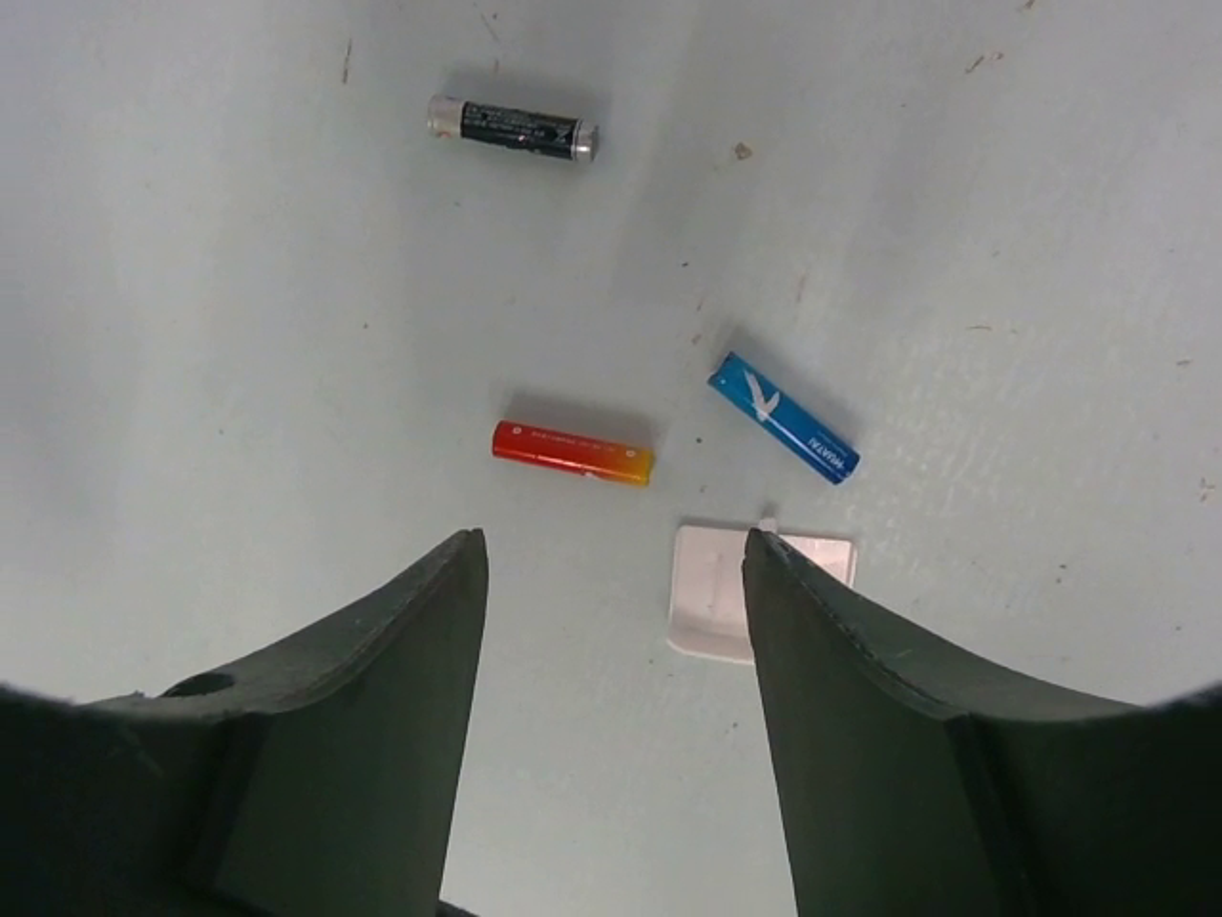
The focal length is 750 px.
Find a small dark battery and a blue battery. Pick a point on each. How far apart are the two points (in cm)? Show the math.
Small dark battery: pixel (548, 134), depth ≈ 18.2 cm
Blue battery: pixel (749, 390), depth ≈ 18.8 cm
Gap across the image ≈ 8.0 cm
Depth gap = 18.8 - 18.2 = 0.6 cm
Straight-line distance = sqrt(gap across the image^2 + depth gap^2) = sqrt(8.0^2 + 0.6^2) = 8.0 cm
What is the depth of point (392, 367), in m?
0.21
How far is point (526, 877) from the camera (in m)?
0.24
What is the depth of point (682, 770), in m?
0.22
